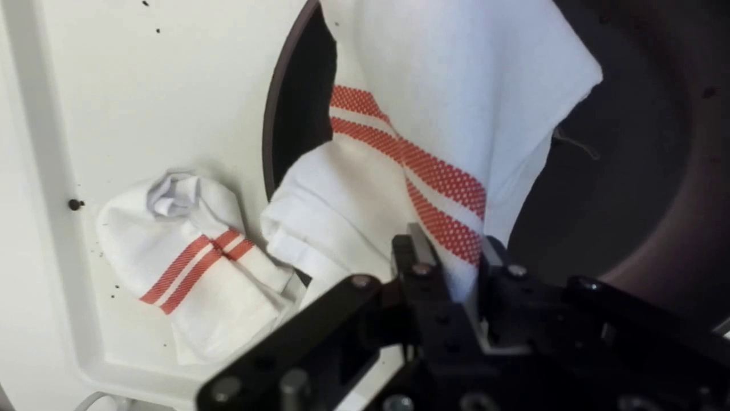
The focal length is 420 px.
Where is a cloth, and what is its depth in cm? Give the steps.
Location: (189, 264)
Endpoints: (142, 300), (242, 227)
Size in pixels = √((242 - 142)² + (300 - 227)²) = 124 px
Actual size ≈ 9.1 cm
Depth = focal length · actual size / size in pixels = 420 · 9.1 / 124 = 30.8 cm
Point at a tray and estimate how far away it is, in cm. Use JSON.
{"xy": [143, 73], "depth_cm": 33.3}
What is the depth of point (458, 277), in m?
0.146
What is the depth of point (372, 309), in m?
0.115
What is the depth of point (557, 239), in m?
0.306
